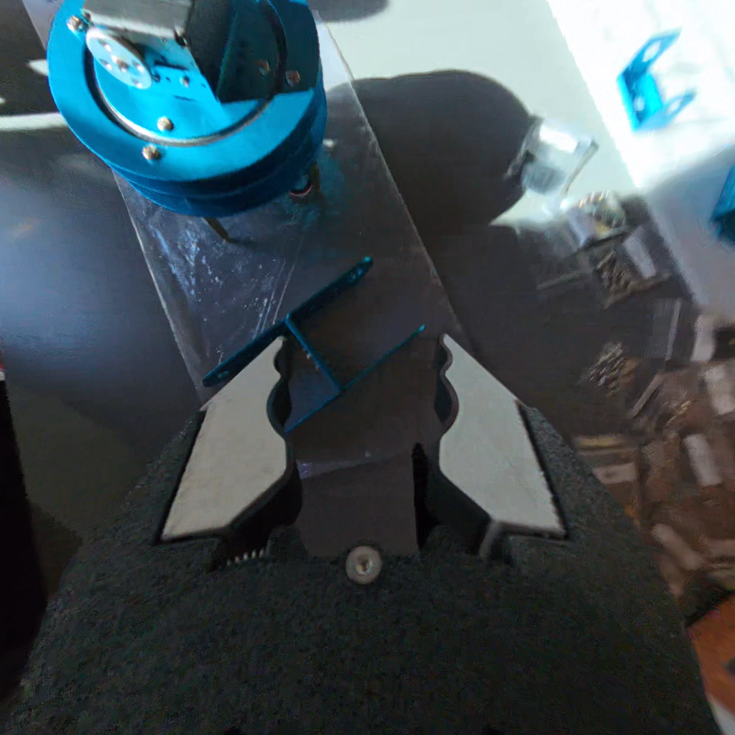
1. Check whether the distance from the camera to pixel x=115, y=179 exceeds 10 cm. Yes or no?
Yes
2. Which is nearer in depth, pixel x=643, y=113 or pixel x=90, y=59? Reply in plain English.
For pixel x=643, y=113 versus pixel x=90, y=59, closer to the camera is pixel x=90, y=59.
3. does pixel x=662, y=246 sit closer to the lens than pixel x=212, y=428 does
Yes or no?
No
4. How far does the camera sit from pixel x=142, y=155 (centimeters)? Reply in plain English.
Pixel x=142, y=155 lies at roughly 13.2 cm from the camera.
